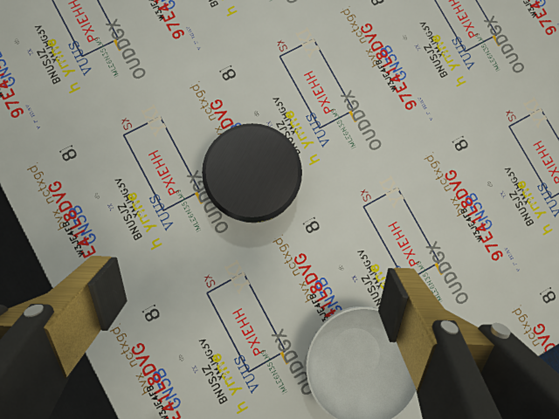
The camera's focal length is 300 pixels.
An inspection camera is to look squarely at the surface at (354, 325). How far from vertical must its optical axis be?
~25 deg
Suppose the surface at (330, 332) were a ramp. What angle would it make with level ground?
~31 deg
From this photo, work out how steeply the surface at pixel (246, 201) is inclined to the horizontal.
~0 deg
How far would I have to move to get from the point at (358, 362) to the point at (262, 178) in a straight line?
~190 mm
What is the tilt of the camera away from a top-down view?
~4 deg
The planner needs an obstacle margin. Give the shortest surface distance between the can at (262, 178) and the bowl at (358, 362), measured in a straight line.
~96 mm
